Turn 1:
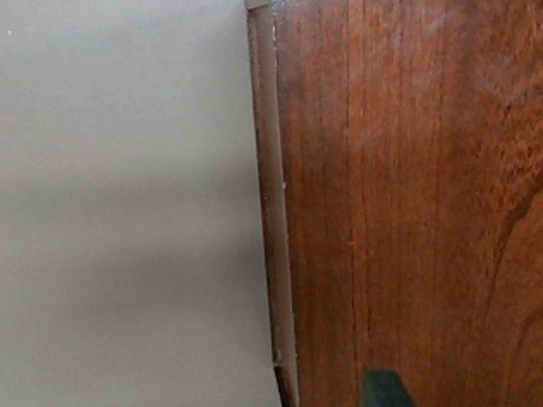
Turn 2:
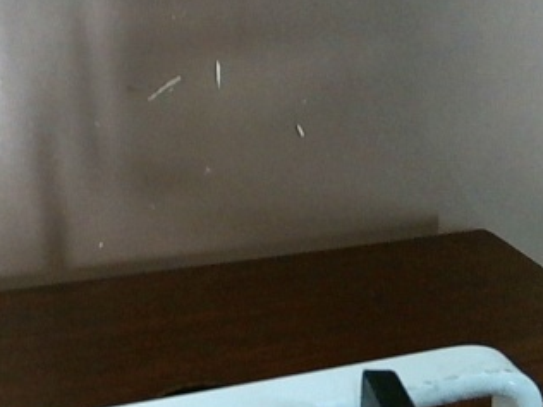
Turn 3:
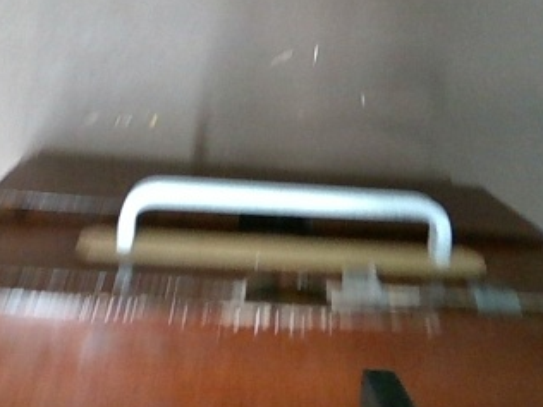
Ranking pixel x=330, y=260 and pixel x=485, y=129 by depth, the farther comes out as pixel x=485, y=129.
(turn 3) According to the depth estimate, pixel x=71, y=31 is 439 mm from the camera.
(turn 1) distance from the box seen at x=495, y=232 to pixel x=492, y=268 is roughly 22 mm
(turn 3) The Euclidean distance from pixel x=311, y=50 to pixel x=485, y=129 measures 140 mm.
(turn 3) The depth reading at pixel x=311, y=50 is 463 mm.
